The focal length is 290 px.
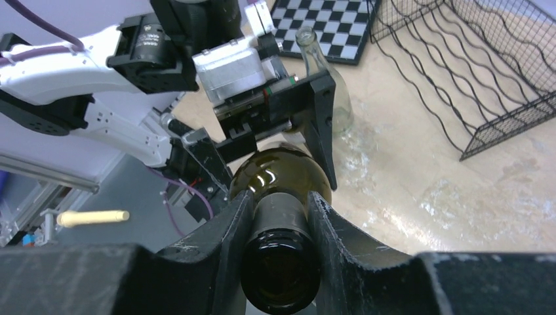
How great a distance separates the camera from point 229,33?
262 millimetres

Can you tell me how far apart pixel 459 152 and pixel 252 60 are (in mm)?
542

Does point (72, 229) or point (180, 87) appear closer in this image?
point (180, 87)

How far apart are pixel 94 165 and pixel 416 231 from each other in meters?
0.897

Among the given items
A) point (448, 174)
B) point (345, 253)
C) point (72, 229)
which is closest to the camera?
point (345, 253)

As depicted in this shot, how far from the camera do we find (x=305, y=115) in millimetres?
296

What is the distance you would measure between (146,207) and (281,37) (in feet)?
2.000

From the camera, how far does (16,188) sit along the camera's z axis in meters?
1.061

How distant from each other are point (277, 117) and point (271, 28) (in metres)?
0.099

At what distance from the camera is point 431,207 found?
22.01 inches

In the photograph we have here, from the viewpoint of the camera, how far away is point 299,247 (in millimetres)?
99

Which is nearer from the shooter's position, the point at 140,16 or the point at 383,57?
the point at 140,16

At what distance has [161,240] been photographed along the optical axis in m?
0.735

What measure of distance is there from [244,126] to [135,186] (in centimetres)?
67.5

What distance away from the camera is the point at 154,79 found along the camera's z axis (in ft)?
1.017

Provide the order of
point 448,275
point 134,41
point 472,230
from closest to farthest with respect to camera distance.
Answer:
point 448,275 < point 134,41 < point 472,230

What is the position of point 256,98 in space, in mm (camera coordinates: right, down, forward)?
(-24, -56, 252)

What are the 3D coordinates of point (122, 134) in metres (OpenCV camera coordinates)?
(-0.301, -0.050, 0.529)

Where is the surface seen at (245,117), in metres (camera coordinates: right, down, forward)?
(-0.037, -0.043, 0.278)

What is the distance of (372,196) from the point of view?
0.604 meters

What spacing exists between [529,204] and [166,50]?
0.634 meters

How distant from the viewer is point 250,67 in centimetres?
18.9

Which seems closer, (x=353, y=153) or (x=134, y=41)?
(x=134, y=41)
